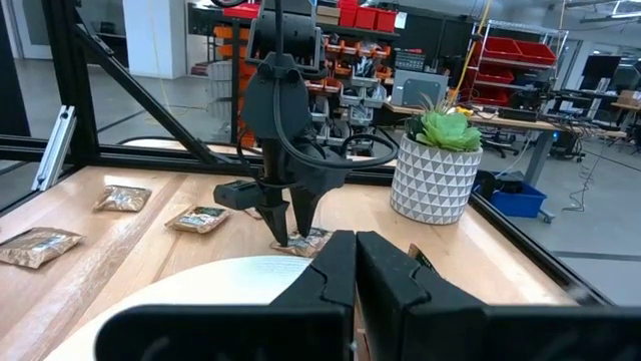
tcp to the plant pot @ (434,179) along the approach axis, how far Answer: About 0.378 meters along the axis.
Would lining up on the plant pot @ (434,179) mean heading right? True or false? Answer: true
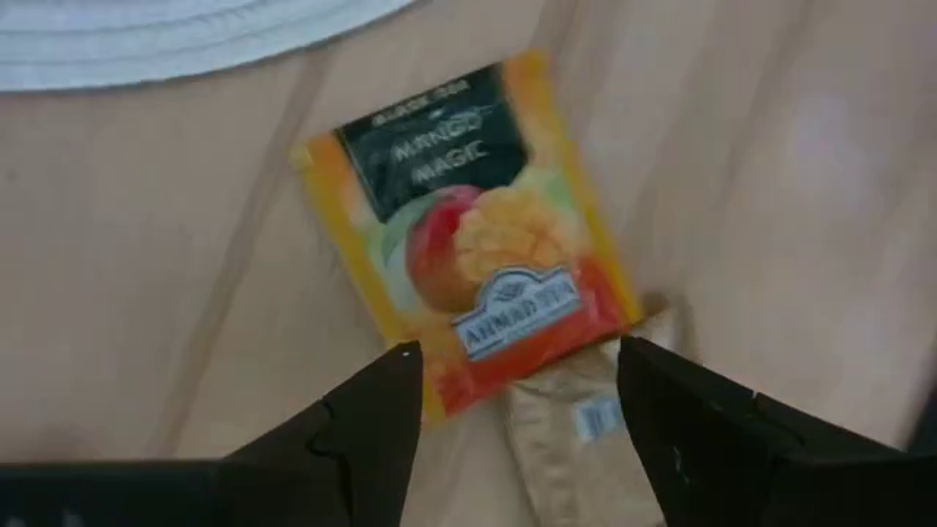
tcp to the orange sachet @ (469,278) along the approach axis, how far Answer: About 0.015 meters along the axis.
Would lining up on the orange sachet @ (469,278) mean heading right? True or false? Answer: false
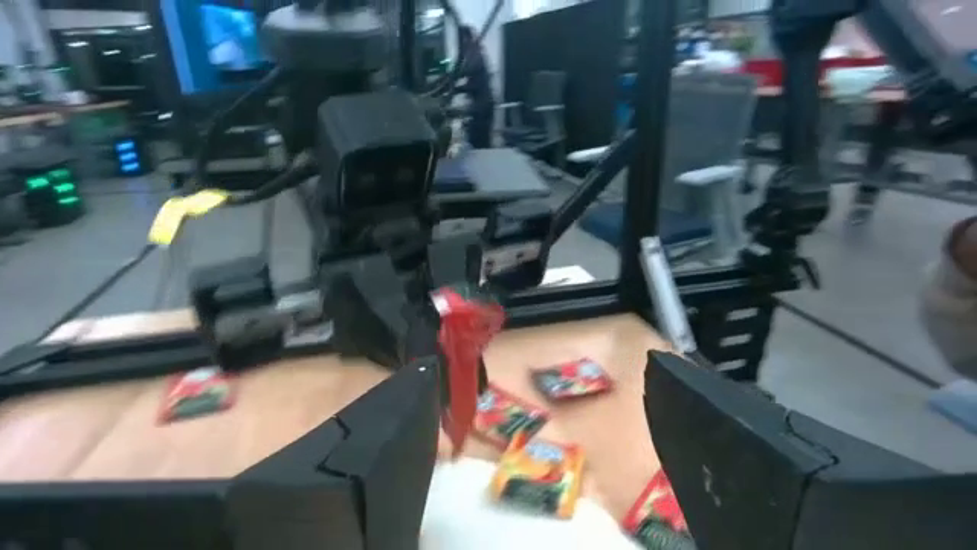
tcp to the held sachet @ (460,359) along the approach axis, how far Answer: About 0.064 meters along the axis.
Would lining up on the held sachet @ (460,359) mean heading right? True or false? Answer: false
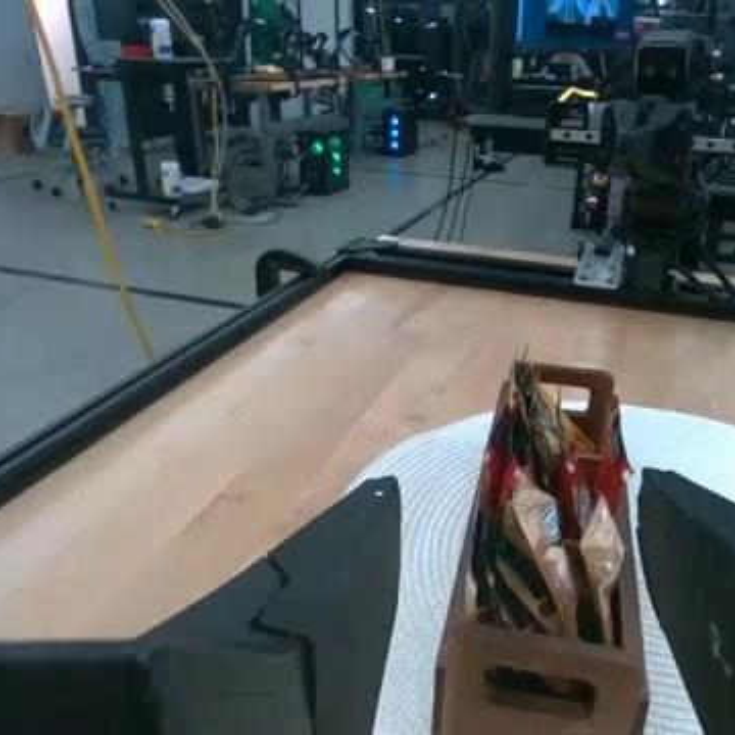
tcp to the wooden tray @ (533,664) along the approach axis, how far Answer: About 0.090 meters along the axis.
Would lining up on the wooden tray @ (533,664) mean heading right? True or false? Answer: true
